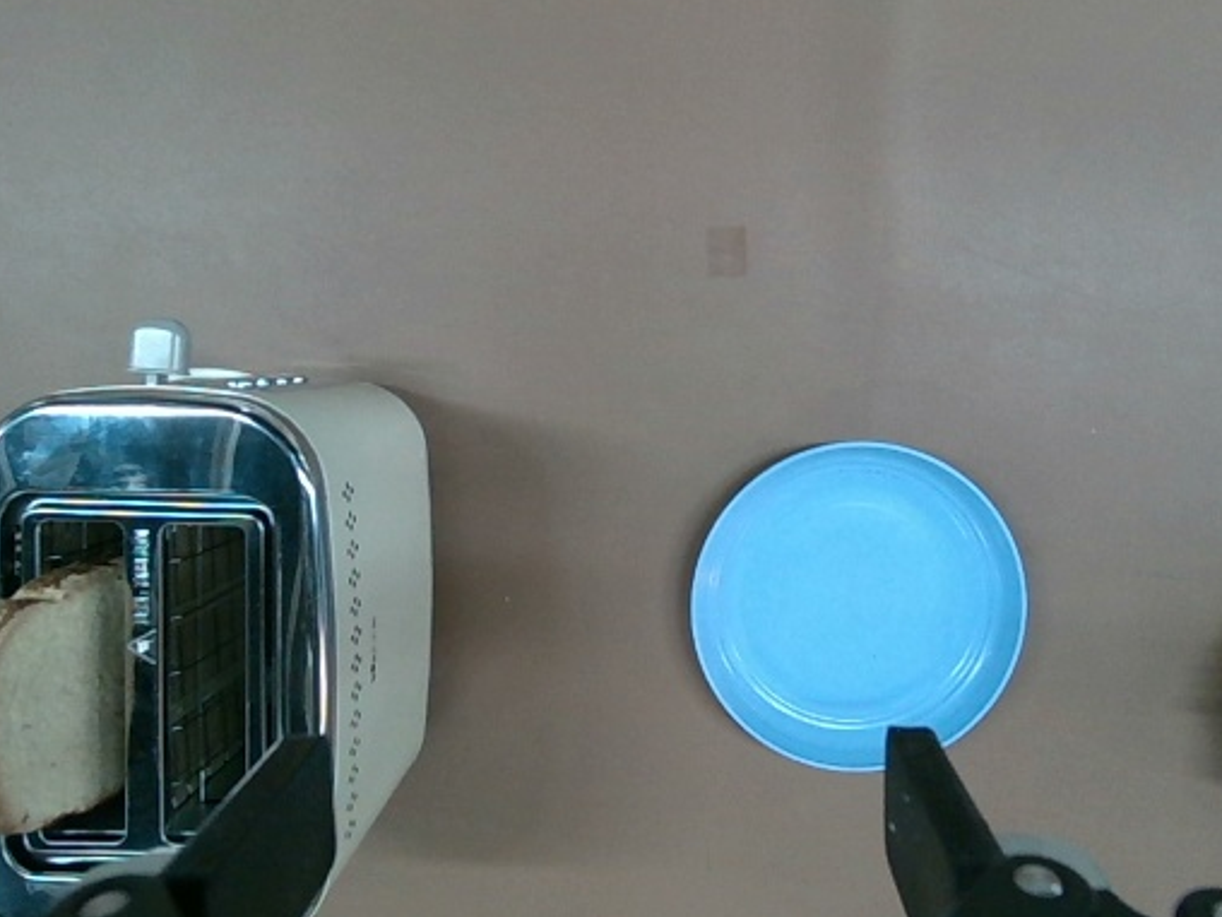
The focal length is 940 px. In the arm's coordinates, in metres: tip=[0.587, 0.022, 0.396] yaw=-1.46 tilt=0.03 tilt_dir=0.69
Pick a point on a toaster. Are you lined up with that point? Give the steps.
Toaster: at (263, 504)
Going straight down, the gripper lands at: (668, 452)
Error right in the image: about -0.165 m
Error up in the image: about 0.005 m (measured parallel to the ground, though from here the point appears below the landing spot)
Image right, in the arm's axes = (cos(yaw), sin(yaw)) = (cos(-1.46), sin(-1.46)) = (0.111, -0.994)
Image up, in the arm's axes = (-sin(yaw), cos(yaw)) = (0.994, 0.111)
Move = error right * image right + error up * image up = -0.165 * (0.111, -0.994) + 0.005 * (0.994, 0.111) = (-0.013, 0.165) m
Goal = tip + move = (0.587, 0.022) + (-0.013, 0.165) = (0.574, 0.187) m
Distance to move = sqrt((-0.013)^2 + 0.165^2) = 0.166 m
Lined up (within 0.02 m)? 0.166 >= 0.02, so no
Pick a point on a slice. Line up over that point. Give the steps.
Slice: at (37, 660)
Going straight down, the gripper lands at: (668, 452)
Error right in the image: about -0.249 m
Error up in the image: about -0.052 m
Image right, in the arm's axes = (cos(yaw), sin(yaw)) = (cos(-1.46), sin(-1.46)) = (0.111, -0.994)
Image up, in the arm's axes = (-sin(yaw), cos(yaw)) = (0.994, 0.111)
Move = error right * image right + error up * image up = -0.249 * (0.111, -0.994) + (-0.052) * (0.994, 0.111) = (-0.079, 0.242) m
Goal = tip + move = (0.587, 0.022) + (-0.079, 0.242) = (0.508, 0.264) m
Distance to move = sqrt((-0.079)^2 + 0.242^2) = 0.255 m
Lined up before the move (within 0.02 m)? 0.255 >= 0.02, so no
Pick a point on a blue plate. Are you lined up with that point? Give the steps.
Blue plate: at (862, 600)
Going straight down, the gripper lands at: (668, 452)
Error right in the image: about 0.116 m
Error up in the image: about -0.093 m
Image right, in the arm's axes = (cos(yaw), sin(yaw)) = (cos(-1.46), sin(-1.46)) = (0.111, -0.994)
Image up, in the arm's axes = (-sin(yaw), cos(yaw)) = (0.994, 0.111)
Move = error right * image right + error up * image up = 0.116 * (0.111, -0.994) + (-0.093) * (0.994, 0.111) = (-0.080, -0.126) m
Goal = tip + move = (0.587, 0.022) + (-0.080, -0.126) = (0.507, -0.104) m
Distance to move = sqrt((-0.080)^2 + (-0.126)^2) = 0.149 m
Lined up (within 0.02 m)? 0.149 >= 0.02, so no
